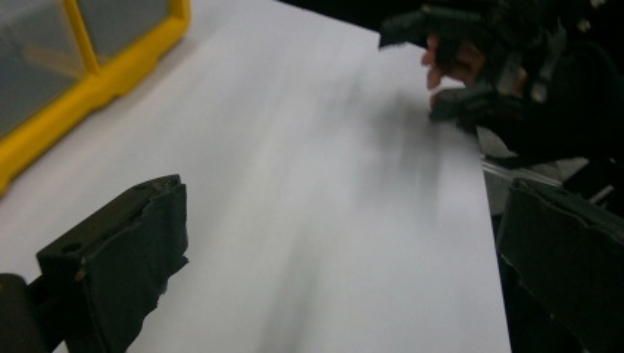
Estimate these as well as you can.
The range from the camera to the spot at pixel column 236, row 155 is 10.5 inches.
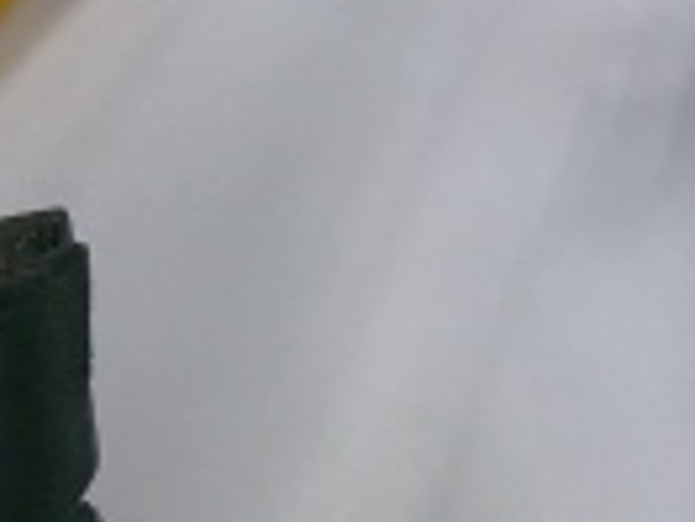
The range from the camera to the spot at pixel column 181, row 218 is 11.5 inches.
